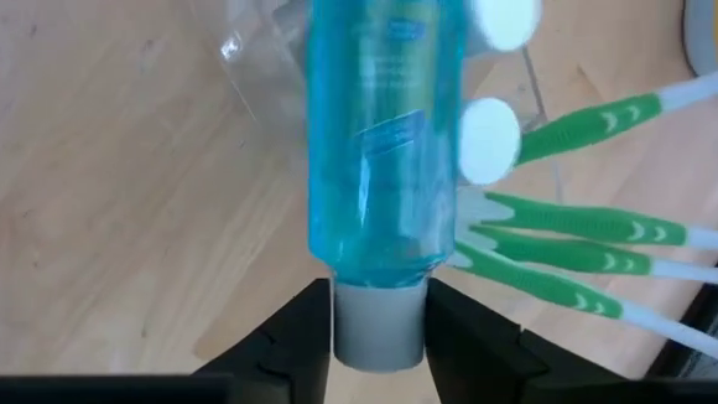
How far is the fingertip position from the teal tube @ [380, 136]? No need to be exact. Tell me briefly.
Close to 4 cm.

